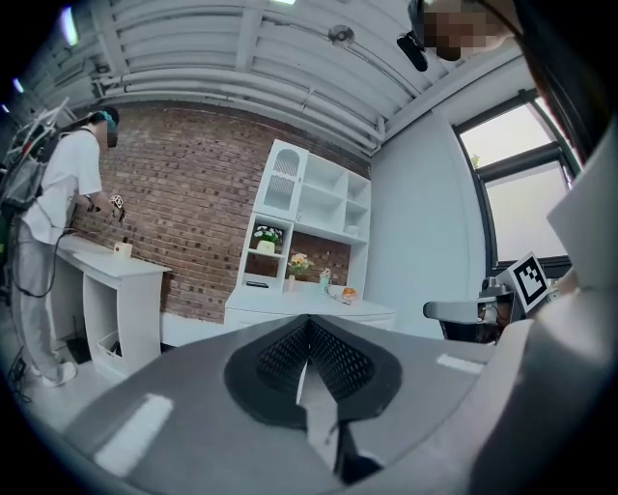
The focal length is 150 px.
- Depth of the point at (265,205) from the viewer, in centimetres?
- roughly 94.1 centimetres
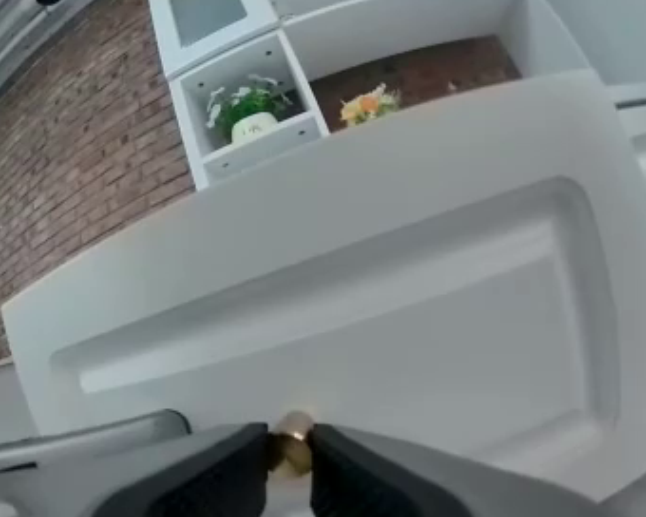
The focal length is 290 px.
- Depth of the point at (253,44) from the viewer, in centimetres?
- roughly 57.0 centimetres
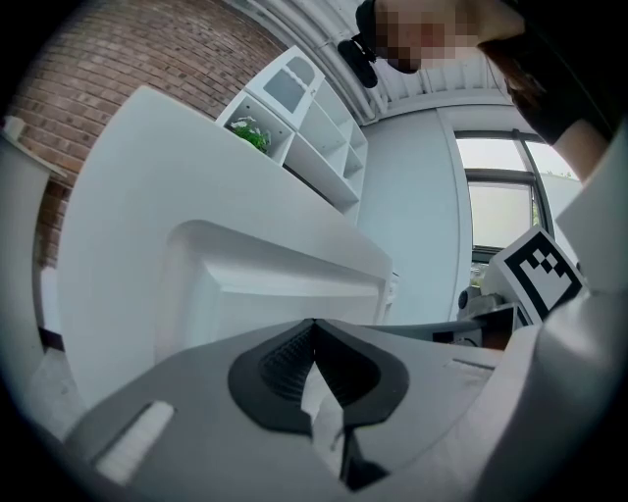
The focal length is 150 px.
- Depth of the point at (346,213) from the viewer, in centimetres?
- roughly 113.9 centimetres
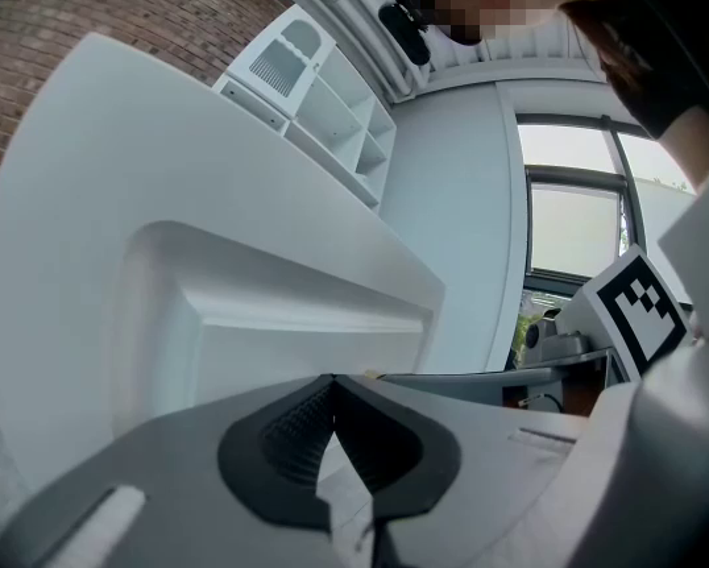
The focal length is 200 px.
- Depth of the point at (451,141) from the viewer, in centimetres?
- roughly 130.5 centimetres
